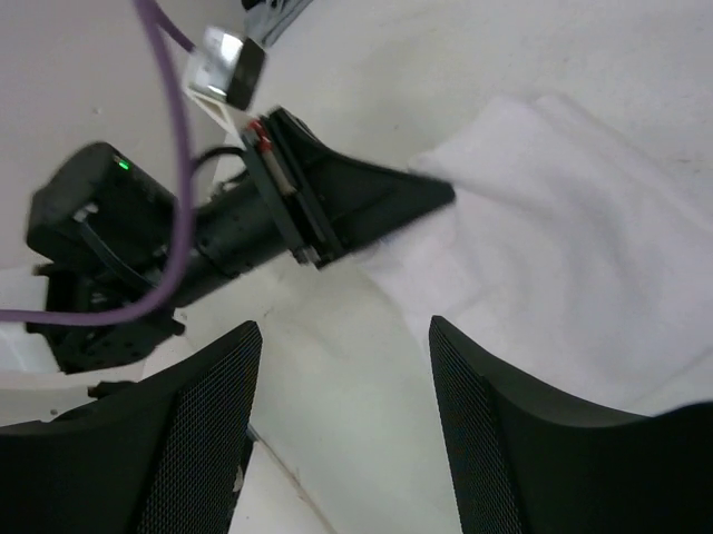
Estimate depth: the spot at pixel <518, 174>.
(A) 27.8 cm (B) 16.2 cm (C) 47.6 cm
A
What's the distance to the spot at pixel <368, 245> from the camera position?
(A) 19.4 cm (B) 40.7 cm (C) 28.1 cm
C
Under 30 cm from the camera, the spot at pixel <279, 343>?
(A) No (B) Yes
A
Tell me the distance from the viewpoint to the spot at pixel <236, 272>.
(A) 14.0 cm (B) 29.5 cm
B
